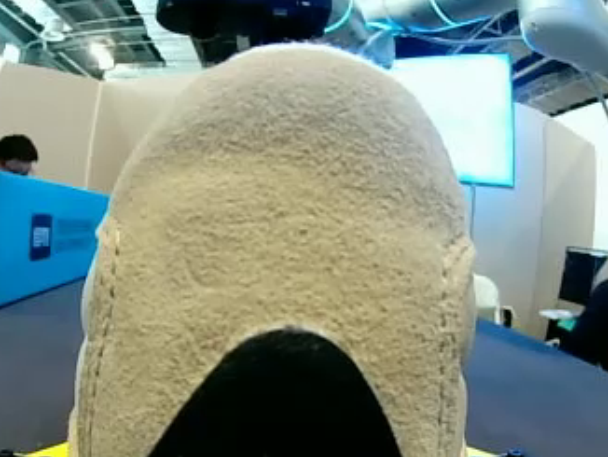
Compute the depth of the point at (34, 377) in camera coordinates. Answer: 18.3 cm
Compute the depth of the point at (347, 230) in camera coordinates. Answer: 6.2 cm
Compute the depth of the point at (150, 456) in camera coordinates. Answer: 4.9 cm
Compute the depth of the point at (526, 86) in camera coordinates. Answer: 437.0 cm
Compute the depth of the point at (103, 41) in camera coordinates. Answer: 515.7 cm
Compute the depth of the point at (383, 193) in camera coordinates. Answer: 6.5 cm
